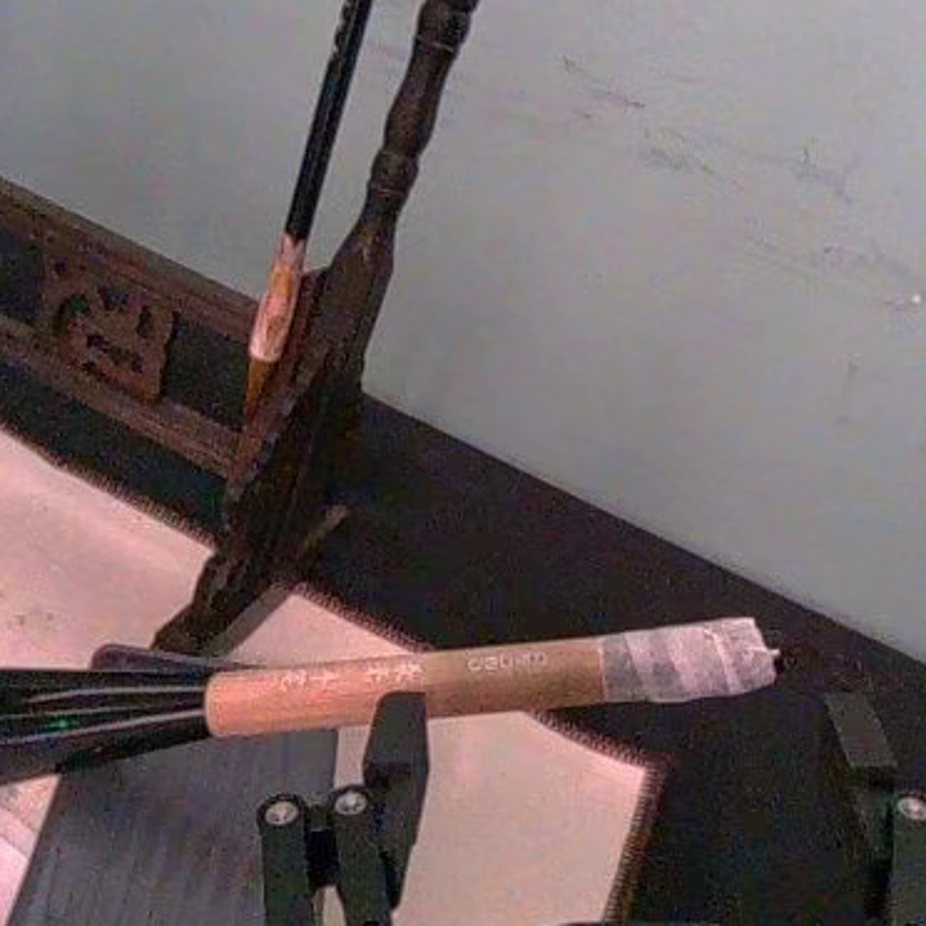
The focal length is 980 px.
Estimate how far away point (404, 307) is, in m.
0.47
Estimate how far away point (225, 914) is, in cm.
19.6
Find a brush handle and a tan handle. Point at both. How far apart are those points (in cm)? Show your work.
Brush handle: pixel (670, 663), depth ~ 19.0 cm
Tan handle: pixel (531, 675), depth ~ 19.3 cm
Difference across the image ~ 2.7 cm
Depth difference = 19.3 - 19.0 = 0.3 cm
Total distance = sqrt(difference across the image**2 + depth difference**2) = sqrt(2.7**2 + 0.3**2) = 2.7 cm
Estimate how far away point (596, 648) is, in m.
0.20
